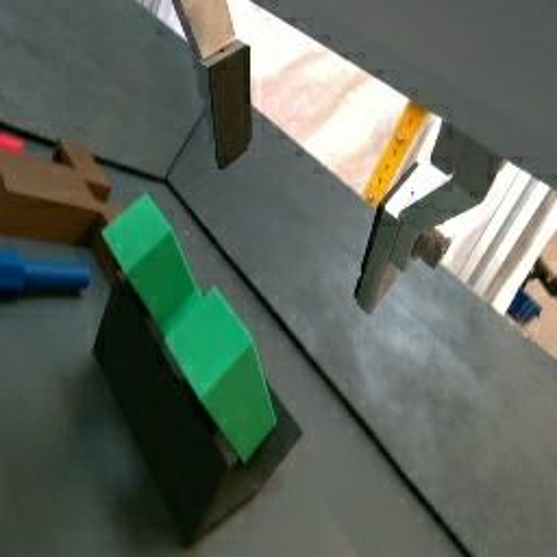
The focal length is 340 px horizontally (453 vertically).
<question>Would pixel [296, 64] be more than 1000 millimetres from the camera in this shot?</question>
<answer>no</answer>
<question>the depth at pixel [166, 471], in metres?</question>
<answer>Looks like 0.185 metres.</answer>
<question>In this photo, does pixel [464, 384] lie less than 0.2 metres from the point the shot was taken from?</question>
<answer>no</answer>
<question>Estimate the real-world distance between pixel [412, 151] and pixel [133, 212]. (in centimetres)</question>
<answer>Around 47.8 centimetres, point to point.</answer>
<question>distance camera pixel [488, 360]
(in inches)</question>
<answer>I'd say 15.0 inches.</answer>
